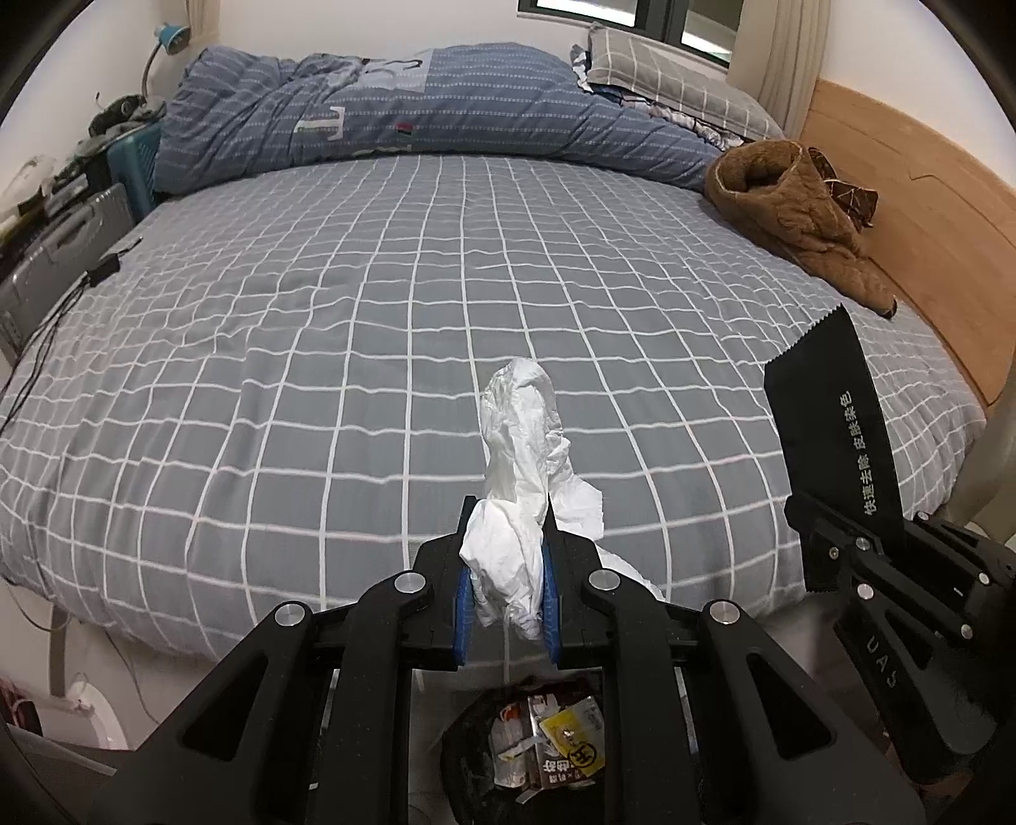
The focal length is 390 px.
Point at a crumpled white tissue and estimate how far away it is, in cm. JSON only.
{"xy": [521, 481], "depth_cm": 10.0}
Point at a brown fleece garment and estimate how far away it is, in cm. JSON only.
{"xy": [799, 216], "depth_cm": 50.6}
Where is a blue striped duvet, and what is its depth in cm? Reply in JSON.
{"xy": [414, 108], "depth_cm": 64.0}
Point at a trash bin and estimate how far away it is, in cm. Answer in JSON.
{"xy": [508, 749], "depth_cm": 41.3}
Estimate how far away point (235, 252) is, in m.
0.400
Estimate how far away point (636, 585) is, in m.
0.073
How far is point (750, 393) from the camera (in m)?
0.305
